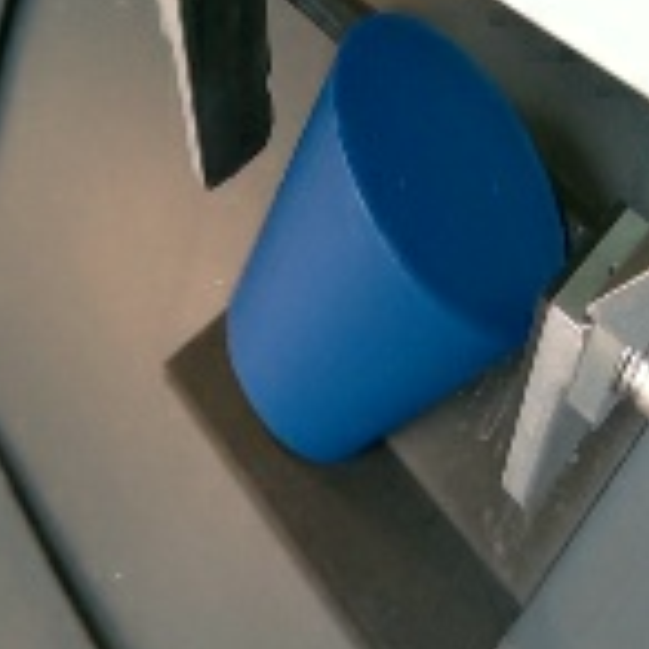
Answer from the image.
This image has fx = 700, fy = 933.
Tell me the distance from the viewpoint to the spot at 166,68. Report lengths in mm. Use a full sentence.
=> The camera is separated from the spot at 166,68 by 276 millimeters.
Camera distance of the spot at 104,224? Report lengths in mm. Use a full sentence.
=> Looking through the camera, the spot at 104,224 is about 298 millimeters away.
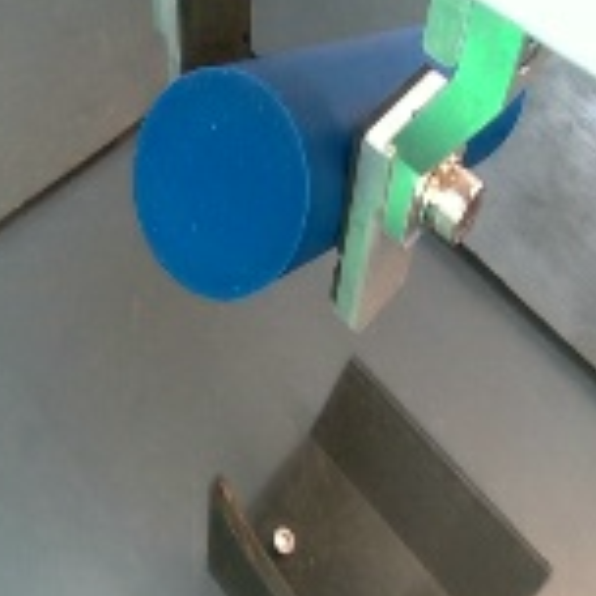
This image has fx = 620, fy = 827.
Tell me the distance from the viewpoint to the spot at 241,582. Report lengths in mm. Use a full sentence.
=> The camera is separated from the spot at 241,582 by 268 millimeters.
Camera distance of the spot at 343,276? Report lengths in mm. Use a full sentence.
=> Looking through the camera, the spot at 343,276 is about 129 millimeters away.
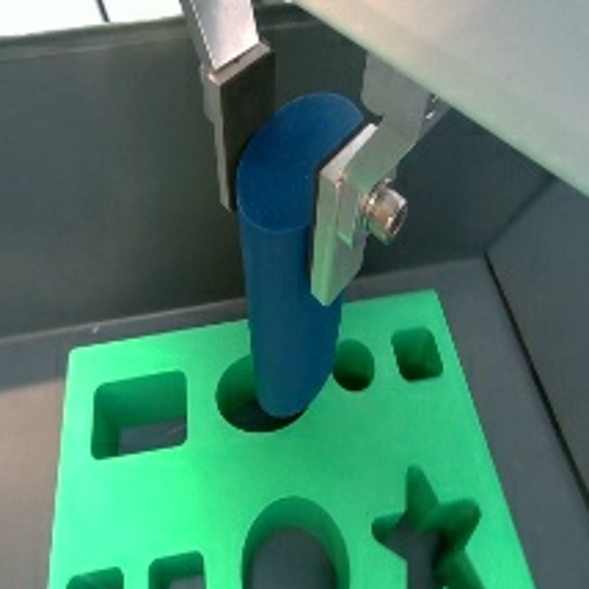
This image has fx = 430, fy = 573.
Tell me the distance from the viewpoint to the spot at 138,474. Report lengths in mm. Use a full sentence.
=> The camera is separated from the spot at 138,474 by 218 millimeters.
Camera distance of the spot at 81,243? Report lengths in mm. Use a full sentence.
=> Looking through the camera, the spot at 81,243 is about 282 millimeters away.
